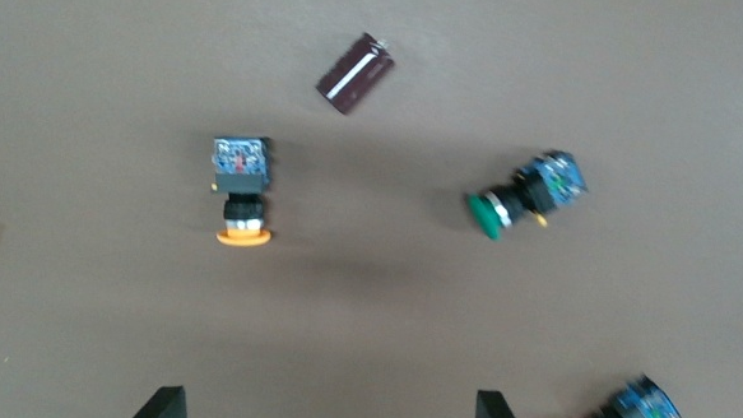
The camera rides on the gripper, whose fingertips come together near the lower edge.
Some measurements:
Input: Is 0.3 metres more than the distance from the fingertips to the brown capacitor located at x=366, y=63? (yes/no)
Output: Yes
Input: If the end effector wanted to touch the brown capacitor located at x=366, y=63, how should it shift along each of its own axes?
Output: Right: 0.012 metres, up: 0.146 metres, forward: 0.186 metres
